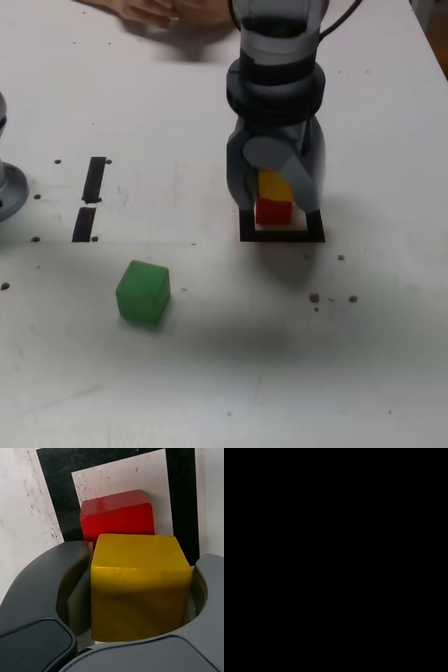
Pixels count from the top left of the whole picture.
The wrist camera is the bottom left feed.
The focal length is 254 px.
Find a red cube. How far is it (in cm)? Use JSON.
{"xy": [118, 514], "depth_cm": 14.0}
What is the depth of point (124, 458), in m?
0.160
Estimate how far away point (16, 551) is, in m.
0.192
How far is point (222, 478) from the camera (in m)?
0.166
